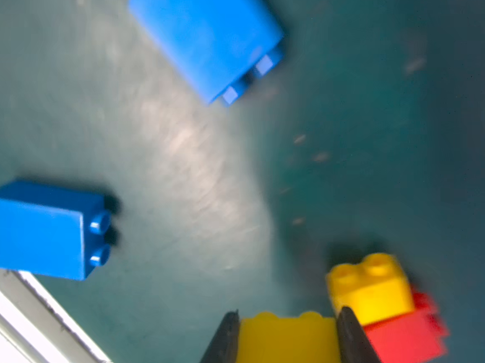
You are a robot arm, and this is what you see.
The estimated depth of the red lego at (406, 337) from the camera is 5.4 in.
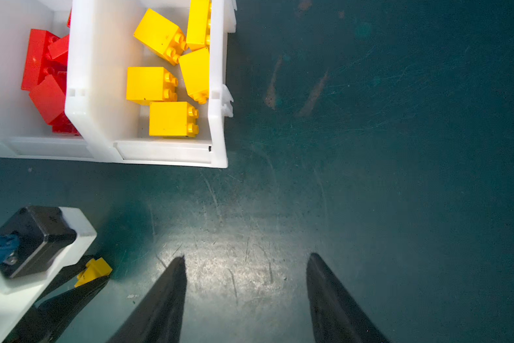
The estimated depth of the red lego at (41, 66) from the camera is 9.4 in.
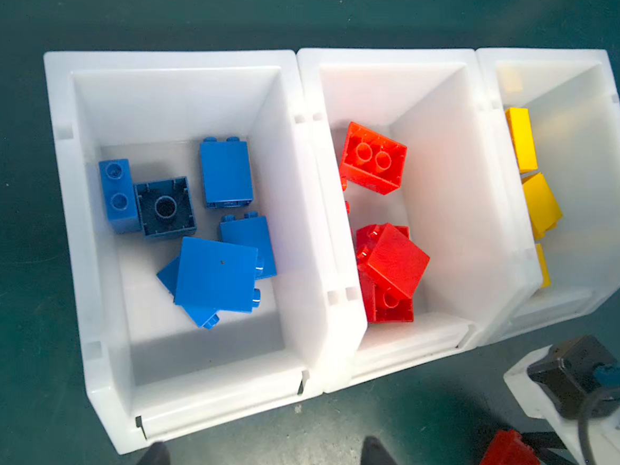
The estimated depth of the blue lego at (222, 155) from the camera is 9.3 in.
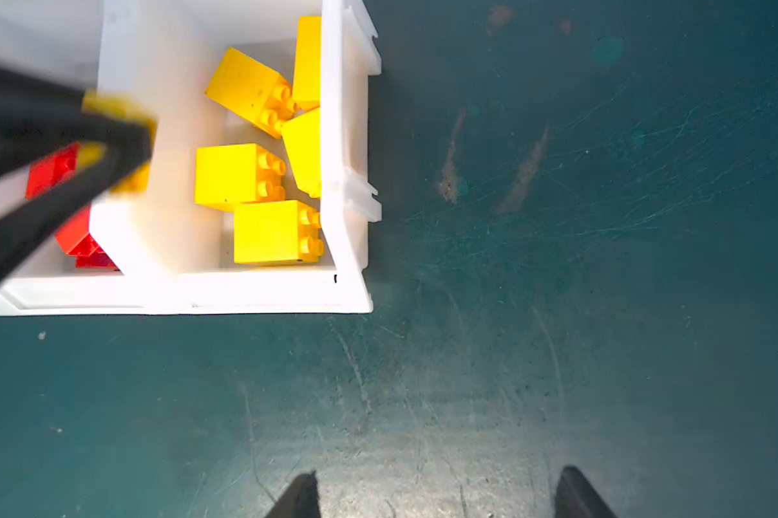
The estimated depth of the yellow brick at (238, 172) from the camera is 10.1 in.
